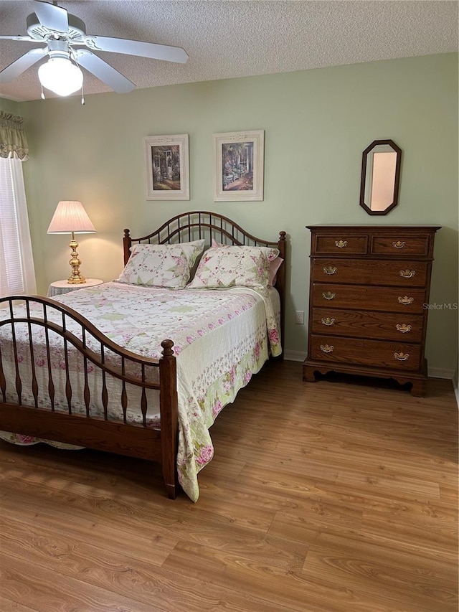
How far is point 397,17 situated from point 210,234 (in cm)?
212

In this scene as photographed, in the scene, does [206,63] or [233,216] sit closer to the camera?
[206,63]

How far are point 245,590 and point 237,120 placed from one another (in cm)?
343

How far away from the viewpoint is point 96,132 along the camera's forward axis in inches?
169

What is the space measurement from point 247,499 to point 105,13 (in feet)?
8.94

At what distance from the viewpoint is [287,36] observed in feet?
9.32

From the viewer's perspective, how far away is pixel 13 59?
3.27 metres

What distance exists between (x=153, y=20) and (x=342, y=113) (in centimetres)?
163

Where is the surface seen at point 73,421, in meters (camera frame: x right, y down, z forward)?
(-0.78, 0.58, 2.22)

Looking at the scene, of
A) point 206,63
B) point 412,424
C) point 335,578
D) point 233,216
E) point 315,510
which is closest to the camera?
point 335,578

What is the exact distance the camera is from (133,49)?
2402 millimetres

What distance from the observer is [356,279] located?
3.24 m

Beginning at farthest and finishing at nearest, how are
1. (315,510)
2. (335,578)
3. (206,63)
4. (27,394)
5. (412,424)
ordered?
(206,63), (412,424), (27,394), (315,510), (335,578)

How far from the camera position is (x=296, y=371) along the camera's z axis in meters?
3.75

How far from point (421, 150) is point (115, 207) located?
279 centimetres

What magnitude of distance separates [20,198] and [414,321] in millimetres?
3915

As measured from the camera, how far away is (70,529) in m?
1.88

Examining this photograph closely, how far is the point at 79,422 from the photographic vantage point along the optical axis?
2205 millimetres

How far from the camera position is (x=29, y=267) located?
4676mm

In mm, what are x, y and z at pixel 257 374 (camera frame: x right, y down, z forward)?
(228, 569, 3666)

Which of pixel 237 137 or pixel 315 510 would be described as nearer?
pixel 315 510

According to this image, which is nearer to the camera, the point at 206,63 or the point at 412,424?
the point at 412,424

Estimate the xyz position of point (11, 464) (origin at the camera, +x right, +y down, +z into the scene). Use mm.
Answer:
(-1158, 843, 2359)
